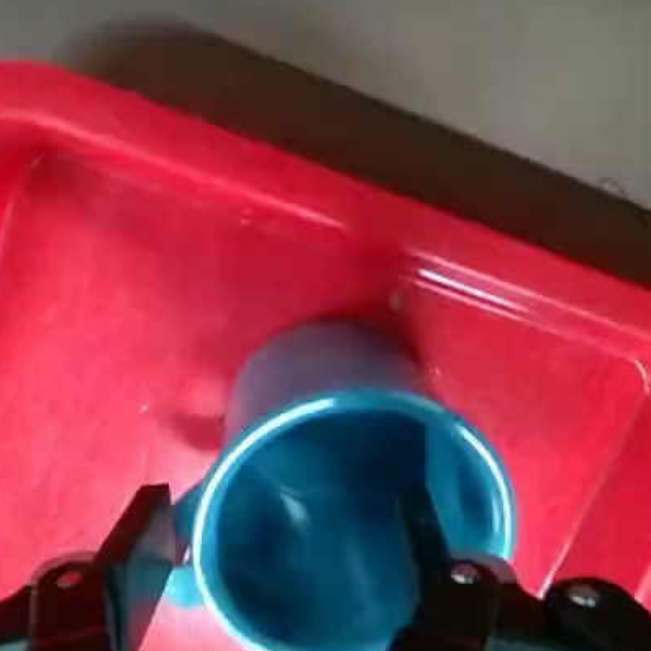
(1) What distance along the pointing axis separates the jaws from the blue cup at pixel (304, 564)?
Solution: 1.7cm.
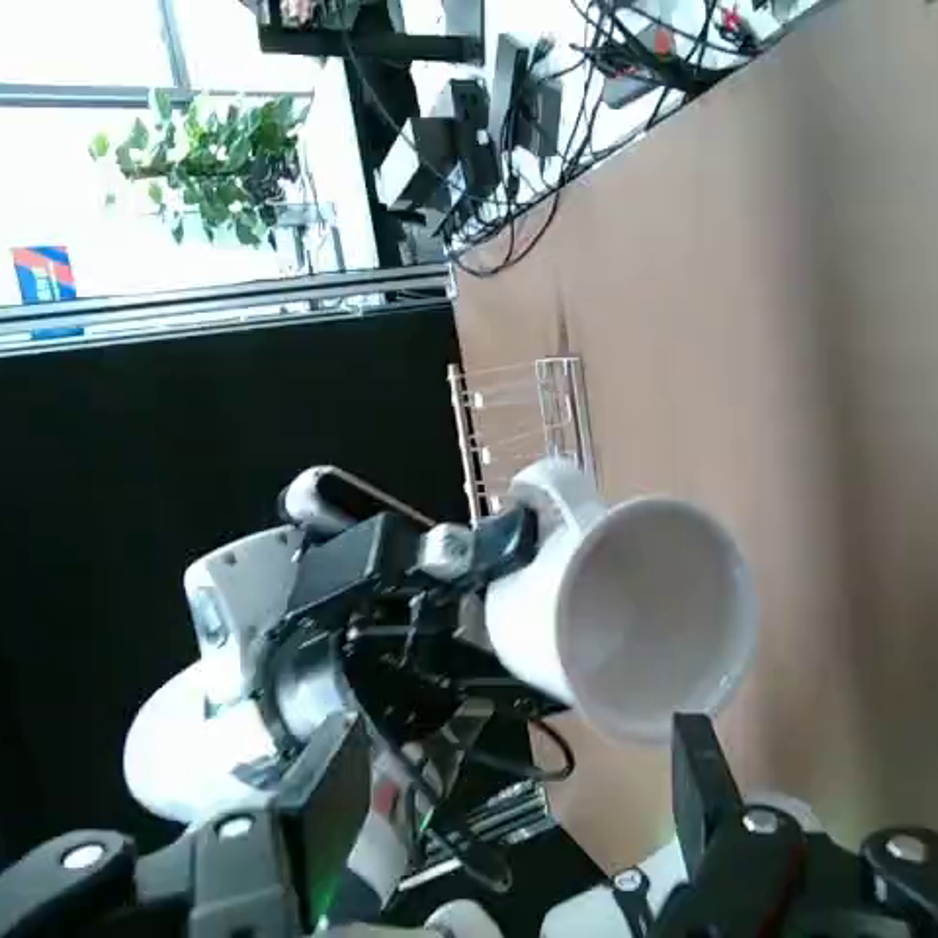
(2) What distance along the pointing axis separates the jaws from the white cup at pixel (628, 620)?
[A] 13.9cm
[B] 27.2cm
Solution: A
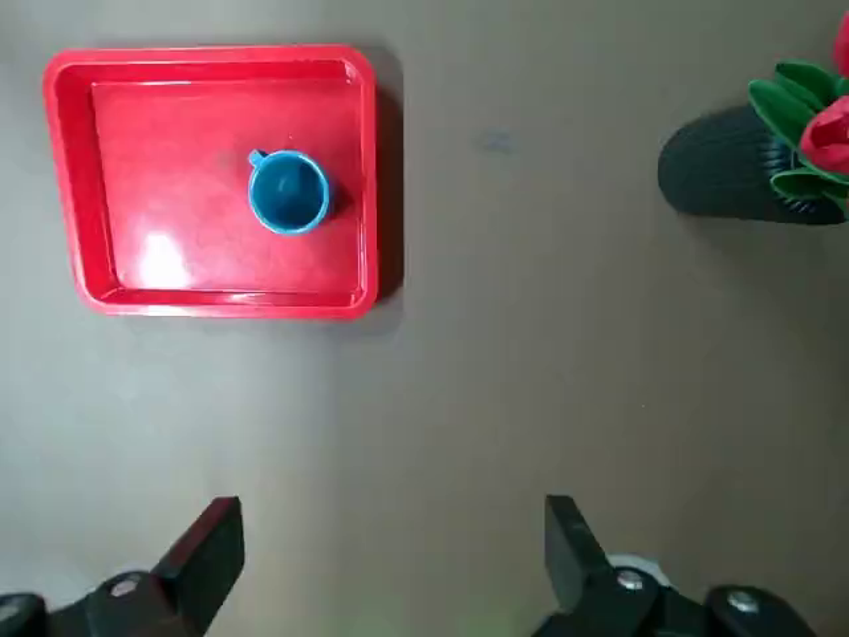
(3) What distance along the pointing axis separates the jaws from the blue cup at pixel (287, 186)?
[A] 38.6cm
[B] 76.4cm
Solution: A
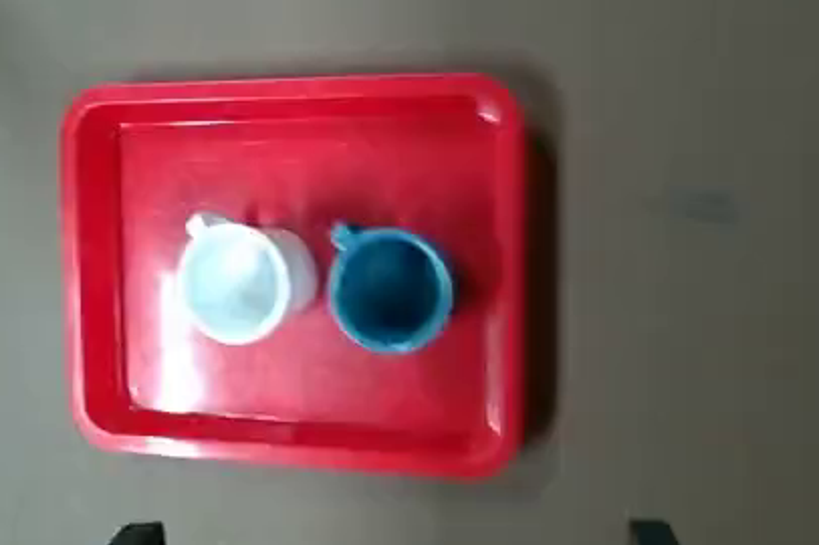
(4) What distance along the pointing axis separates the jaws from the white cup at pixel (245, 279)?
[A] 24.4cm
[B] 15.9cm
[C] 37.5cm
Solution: C
